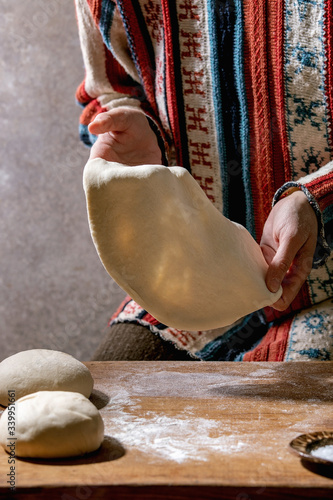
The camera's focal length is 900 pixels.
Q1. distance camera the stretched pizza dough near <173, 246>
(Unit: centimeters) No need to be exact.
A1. 120

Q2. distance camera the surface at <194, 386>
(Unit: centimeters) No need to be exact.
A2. 127

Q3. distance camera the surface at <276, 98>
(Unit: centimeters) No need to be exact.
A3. 142

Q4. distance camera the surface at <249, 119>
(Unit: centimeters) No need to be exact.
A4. 145

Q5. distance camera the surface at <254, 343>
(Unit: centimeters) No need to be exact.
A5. 149

